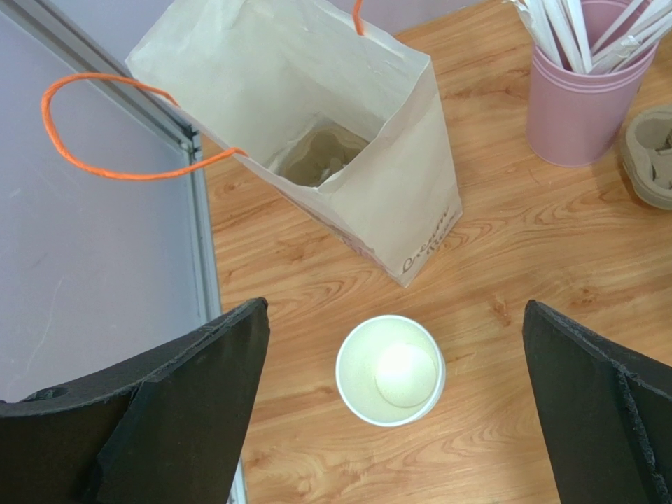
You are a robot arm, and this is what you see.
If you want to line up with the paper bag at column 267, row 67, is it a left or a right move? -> In the photo, the paper bag at column 267, row 67 is found to the left of the gripper.
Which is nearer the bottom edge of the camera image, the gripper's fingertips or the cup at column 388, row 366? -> The cup at column 388, row 366 is nearer the bottom of the camera image than the gripper's fingertips.
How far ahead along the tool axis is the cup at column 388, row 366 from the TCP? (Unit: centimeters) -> Looking down the gripper's axis, the fingertips are behind the cup at column 388, row 366 by 12.7 centimeters.
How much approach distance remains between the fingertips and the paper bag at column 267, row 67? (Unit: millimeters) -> Along the gripper's pointing direction, the paper bag at column 267, row 67 lies ahead of the fingertips by 348 millimeters.
